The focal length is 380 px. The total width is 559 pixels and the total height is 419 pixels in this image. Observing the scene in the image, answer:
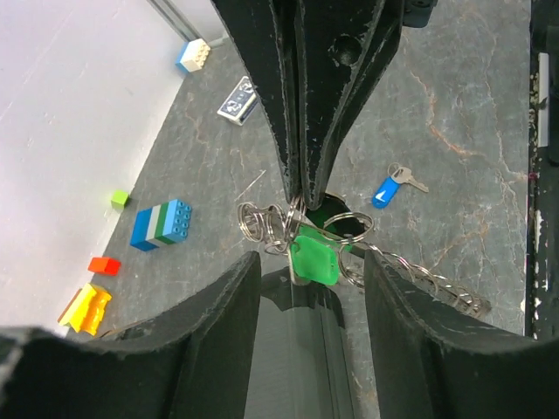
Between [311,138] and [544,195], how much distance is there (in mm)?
355

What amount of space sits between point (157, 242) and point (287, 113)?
0.570 metres

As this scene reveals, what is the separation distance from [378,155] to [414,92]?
110 millimetres

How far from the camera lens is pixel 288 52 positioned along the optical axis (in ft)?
0.343

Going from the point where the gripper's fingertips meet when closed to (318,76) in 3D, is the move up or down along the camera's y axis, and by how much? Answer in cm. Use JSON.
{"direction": "up", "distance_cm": 5.6}

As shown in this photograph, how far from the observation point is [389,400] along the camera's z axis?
0.093 m

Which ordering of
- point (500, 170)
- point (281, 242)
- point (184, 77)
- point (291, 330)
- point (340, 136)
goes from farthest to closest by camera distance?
1. point (184, 77)
2. point (500, 170)
3. point (291, 330)
4. point (281, 242)
5. point (340, 136)

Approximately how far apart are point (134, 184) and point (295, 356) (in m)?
0.593

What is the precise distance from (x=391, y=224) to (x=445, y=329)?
387 mm

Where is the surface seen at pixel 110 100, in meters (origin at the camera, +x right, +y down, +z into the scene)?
(-0.336, -0.218, 0.788)

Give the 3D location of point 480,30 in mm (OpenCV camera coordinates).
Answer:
(282, -251, 502)

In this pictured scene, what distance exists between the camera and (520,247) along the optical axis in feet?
1.169

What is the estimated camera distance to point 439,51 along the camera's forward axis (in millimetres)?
525

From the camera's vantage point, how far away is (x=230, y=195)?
0.625 meters

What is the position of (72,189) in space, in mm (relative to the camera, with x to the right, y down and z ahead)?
(-380, -36, 731)

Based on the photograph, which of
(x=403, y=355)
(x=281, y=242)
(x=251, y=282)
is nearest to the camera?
(x=403, y=355)

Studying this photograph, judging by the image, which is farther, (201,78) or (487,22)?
(201,78)

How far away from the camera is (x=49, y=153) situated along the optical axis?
0.702 metres

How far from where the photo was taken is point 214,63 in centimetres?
85.5

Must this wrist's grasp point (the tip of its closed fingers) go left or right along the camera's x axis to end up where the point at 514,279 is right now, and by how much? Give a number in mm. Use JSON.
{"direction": "right", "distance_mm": 216}

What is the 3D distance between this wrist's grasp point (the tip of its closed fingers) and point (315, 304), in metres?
0.233

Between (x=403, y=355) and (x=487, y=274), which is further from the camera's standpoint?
(x=487, y=274)

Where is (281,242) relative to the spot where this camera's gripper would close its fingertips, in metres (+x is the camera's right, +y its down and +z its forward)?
(-0.011, -0.004, 0.027)

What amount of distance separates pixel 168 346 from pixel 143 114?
33.86 inches

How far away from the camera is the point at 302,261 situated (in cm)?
18.1

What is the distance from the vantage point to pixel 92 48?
75.9cm

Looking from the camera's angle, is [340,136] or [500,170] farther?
[500,170]
